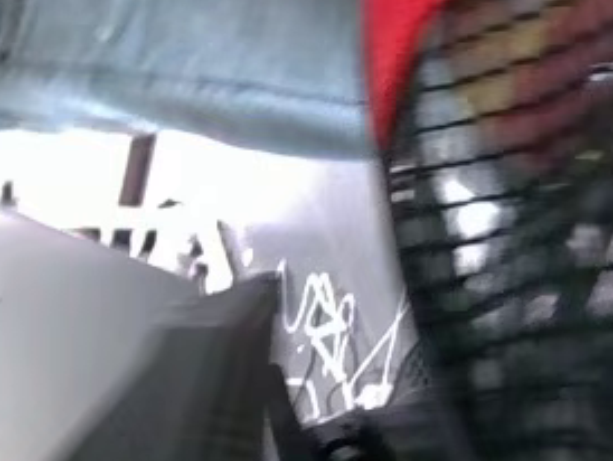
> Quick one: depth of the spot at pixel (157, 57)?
60.8 centimetres from the camera.
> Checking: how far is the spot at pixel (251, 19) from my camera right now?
About 61.6 centimetres from the camera.
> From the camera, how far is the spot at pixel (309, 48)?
It's 63.4 centimetres away.
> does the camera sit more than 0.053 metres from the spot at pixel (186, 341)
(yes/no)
yes
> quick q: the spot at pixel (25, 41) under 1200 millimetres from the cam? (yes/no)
yes
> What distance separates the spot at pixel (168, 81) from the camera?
Its depth is about 61.7 centimetres.
